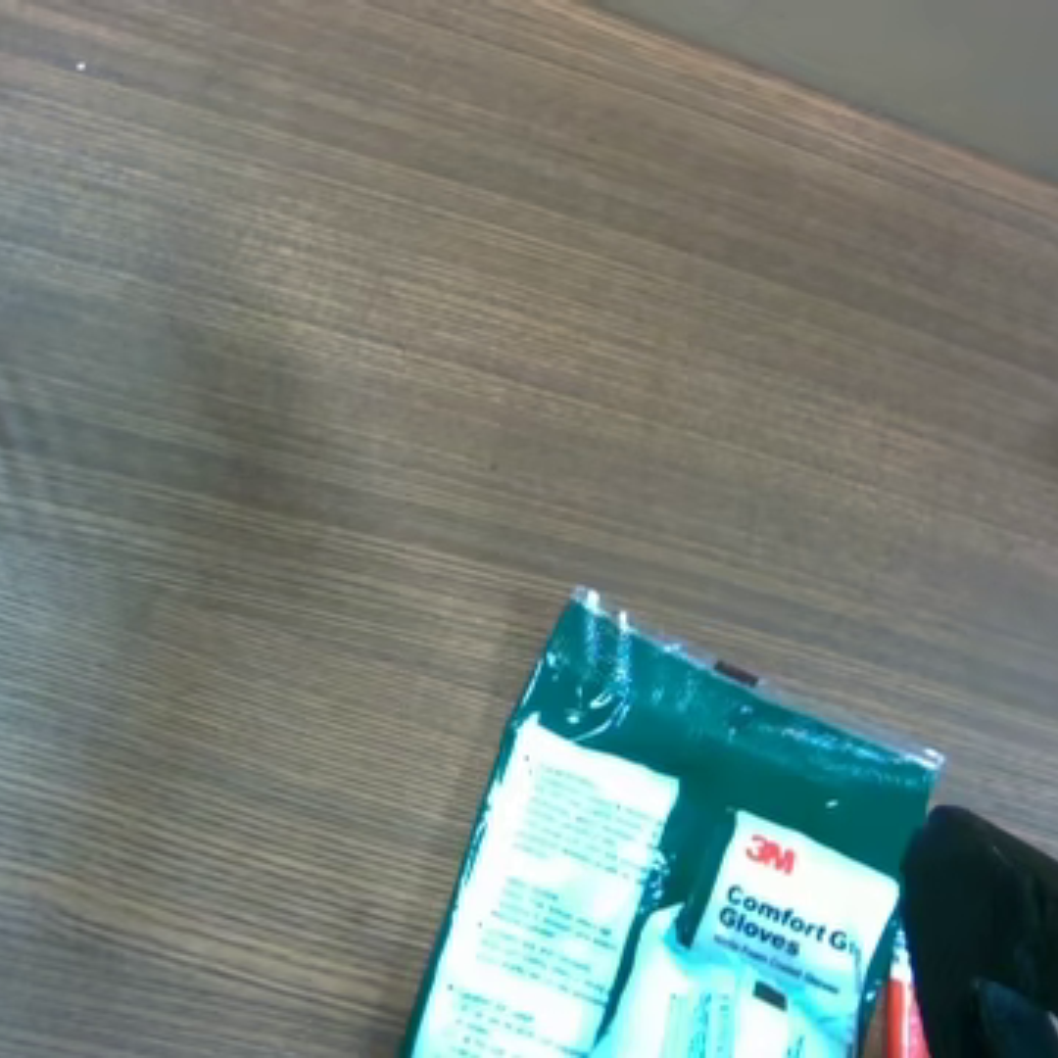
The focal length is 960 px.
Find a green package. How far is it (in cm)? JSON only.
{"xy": [671, 921], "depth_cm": 28.1}
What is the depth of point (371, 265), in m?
0.34
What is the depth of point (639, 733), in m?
0.30
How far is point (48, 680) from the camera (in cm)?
28.5
